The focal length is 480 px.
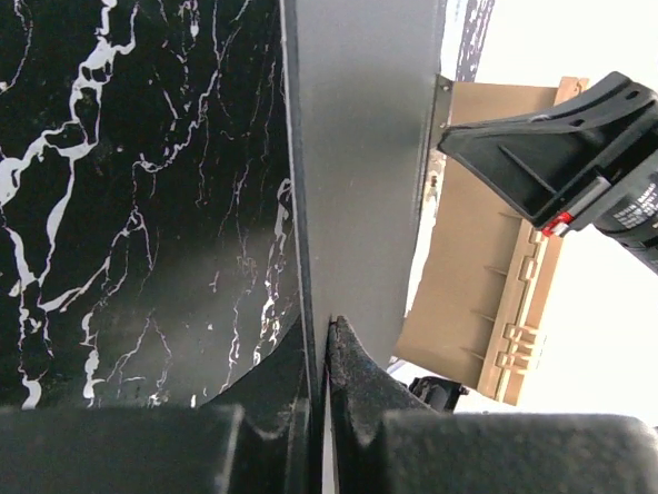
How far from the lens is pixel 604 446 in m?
0.031

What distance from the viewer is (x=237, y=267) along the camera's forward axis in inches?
14.10

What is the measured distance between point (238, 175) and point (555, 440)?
31.5cm

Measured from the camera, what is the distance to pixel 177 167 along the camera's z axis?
28.1 centimetres

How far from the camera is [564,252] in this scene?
2.050 ft

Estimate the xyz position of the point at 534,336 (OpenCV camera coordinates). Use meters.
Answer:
(0.267, 0.116, 0.620)

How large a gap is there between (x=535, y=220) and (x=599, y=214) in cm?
3.8

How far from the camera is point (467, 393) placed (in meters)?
0.719

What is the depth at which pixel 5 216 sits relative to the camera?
20.2cm

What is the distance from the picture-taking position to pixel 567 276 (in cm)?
80.8

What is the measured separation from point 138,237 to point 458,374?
52.5 cm

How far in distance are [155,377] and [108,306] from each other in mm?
71

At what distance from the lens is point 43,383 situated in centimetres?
23.8

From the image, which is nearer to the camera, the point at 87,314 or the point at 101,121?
the point at 101,121

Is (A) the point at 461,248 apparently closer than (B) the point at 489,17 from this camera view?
Yes

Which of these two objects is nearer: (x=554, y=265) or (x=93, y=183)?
(x=93, y=183)

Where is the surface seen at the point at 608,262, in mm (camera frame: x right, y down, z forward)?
(458, 25, 781)

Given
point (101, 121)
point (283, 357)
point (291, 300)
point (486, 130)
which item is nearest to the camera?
point (283, 357)

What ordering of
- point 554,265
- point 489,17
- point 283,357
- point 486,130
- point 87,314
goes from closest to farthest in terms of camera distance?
point 283,357 → point 87,314 → point 486,130 → point 554,265 → point 489,17

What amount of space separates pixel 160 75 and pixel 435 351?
55.1 cm

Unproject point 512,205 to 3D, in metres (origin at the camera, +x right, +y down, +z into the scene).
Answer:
(0.121, -0.027, 0.315)

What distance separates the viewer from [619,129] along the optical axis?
28.6cm

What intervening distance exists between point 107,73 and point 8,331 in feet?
0.417
